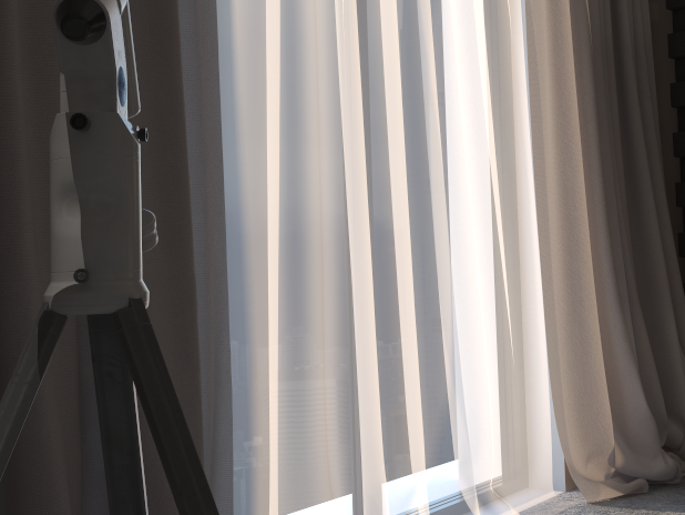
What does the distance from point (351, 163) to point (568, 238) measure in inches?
45.8

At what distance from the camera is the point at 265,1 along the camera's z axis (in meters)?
2.15

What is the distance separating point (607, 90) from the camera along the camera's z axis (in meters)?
3.50

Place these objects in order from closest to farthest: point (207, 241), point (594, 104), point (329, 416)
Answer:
point (207, 241), point (329, 416), point (594, 104)

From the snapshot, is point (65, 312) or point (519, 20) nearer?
point (65, 312)

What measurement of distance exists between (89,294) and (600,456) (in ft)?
8.63

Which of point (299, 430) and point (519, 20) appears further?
point (519, 20)

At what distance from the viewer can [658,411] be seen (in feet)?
11.3

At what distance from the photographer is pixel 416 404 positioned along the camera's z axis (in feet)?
8.22

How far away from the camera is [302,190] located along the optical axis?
226cm

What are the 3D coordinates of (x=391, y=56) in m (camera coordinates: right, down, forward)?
(0.13, -0.52, 2.48)

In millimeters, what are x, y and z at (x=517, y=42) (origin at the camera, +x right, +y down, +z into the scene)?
(575, -706, 3152)

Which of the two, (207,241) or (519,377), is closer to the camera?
(207,241)

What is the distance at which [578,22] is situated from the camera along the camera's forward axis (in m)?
3.32

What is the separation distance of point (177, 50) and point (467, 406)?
1.48 m

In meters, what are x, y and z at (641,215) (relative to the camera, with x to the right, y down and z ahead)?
(1.12, -0.16, 3.59)

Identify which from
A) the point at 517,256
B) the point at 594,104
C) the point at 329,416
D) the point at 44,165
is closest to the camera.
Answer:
the point at 44,165

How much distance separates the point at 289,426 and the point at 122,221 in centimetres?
134

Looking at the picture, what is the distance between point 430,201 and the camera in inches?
104

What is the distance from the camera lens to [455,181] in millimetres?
2787

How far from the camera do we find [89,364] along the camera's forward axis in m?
1.73

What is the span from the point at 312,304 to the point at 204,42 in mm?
656

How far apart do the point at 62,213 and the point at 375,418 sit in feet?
4.88
